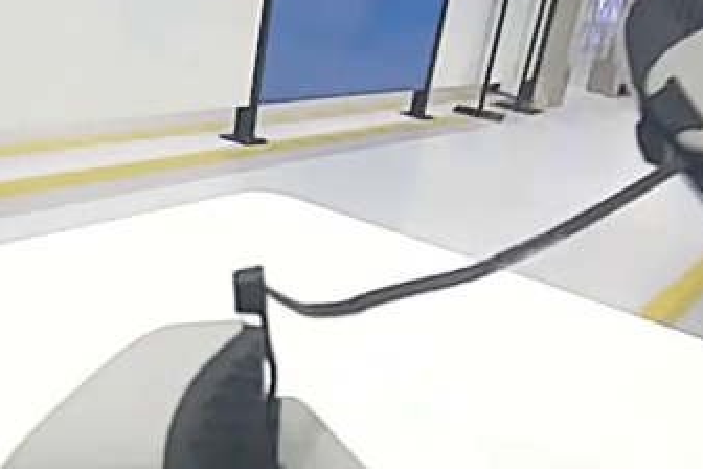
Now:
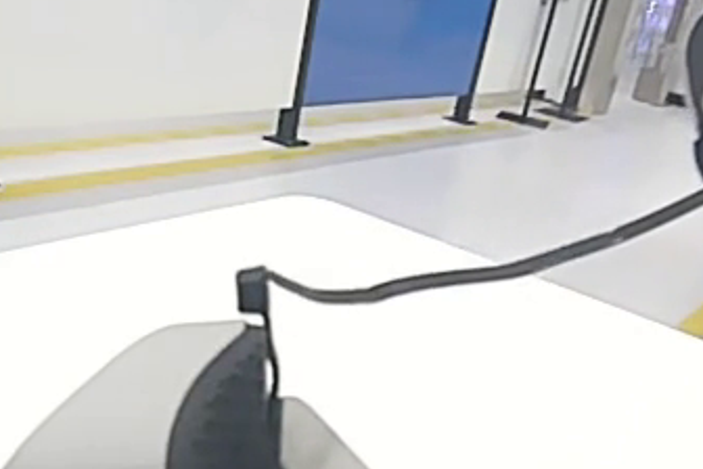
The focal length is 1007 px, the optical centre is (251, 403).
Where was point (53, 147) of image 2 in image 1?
[9, 150]
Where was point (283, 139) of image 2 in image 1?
[241, 137]
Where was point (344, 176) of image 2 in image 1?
[303, 173]
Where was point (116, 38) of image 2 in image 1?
[70, 40]
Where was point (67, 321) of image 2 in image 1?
[27, 322]
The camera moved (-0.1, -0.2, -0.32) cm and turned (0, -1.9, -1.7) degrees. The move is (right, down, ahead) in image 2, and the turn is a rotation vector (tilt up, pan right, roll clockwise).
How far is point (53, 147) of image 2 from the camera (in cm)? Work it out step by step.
Match in image 1: (9, 150)
Lens distortion: small
Without the rotation = (9, 150) rotated by (0, 1.9, 1.7) degrees = (52, 145)
Shift in y = 145 - 147 = -2 px, too small to triangulate
Estimated depth ≈ 308.6 cm
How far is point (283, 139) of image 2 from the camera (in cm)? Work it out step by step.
Match in image 1: (241, 137)
Lens distortion: small
Without the rotation = (241, 137) rotated by (0, 1.9, 1.7) degrees = (282, 137)
Shift in y = 137 - 139 = -2 px, too small to triangulate
Estimated depth ≈ 376.1 cm
